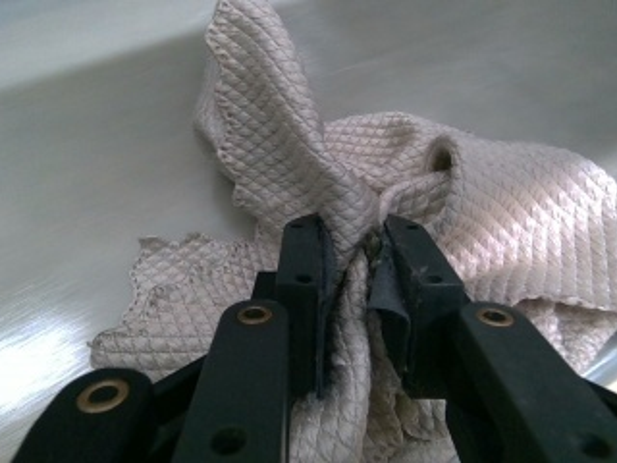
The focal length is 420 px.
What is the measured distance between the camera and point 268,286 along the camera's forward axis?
9.1cm

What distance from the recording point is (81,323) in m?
0.10

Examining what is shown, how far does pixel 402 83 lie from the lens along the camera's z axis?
0.16 meters

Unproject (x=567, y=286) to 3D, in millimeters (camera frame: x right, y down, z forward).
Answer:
(63, 13, 100)

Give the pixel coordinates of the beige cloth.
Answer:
(486,207)

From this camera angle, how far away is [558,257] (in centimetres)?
10.8

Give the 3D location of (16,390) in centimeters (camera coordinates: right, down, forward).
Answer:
(-7.2, 3.9, 10.4)

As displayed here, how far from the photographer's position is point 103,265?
0.12m

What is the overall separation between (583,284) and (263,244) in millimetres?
83

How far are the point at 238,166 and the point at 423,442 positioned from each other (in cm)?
9.1

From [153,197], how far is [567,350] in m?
0.12

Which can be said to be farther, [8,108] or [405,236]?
[8,108]

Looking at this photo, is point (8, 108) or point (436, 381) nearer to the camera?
point (436, 381)

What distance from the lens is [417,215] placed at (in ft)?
0.42

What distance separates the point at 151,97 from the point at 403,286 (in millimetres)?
122

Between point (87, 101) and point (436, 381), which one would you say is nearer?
point (436, 381)

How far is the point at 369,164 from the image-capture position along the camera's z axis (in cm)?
13.9

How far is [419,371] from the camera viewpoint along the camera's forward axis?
0.08 meters
